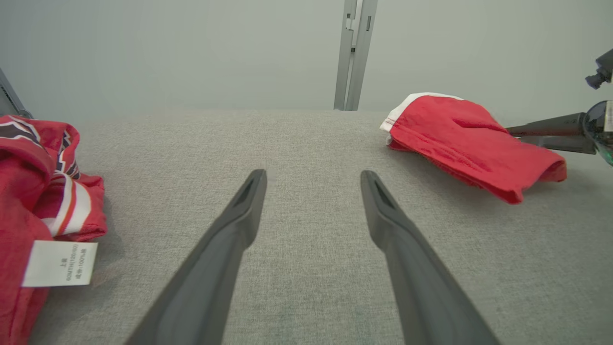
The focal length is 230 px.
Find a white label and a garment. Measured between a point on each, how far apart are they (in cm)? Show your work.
White label: pixel (60, 264), depth ≈ 13.3 cm
Garment: pixel (439, 126), depth ≈ 24.3 cm
Offset across the image ≈ 30.5 cm
Depth offset = 24.3 − 13.3 = 11.0 cm
Total distance = √(offset across the image² + depth offset²) = √(30.5² + 11.0²) = 32.4 cm
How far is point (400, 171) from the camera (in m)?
0.274
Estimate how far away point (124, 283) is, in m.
0.165
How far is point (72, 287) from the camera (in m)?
0.160
